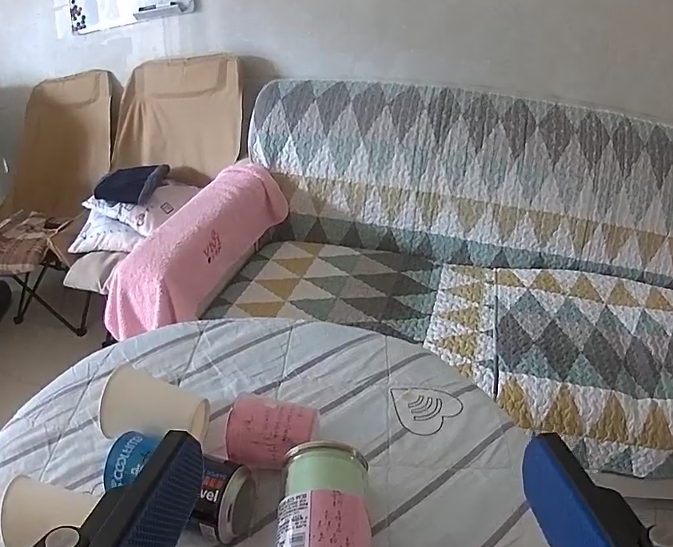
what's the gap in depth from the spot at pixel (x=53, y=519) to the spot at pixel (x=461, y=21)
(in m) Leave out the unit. 0.98
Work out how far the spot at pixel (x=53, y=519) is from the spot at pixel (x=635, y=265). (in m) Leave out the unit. 1.40
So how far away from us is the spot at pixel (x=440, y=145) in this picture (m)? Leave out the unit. 1.29
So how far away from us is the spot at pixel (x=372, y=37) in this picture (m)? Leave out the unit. 1.38
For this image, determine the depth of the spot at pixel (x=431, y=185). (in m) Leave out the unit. 1.32
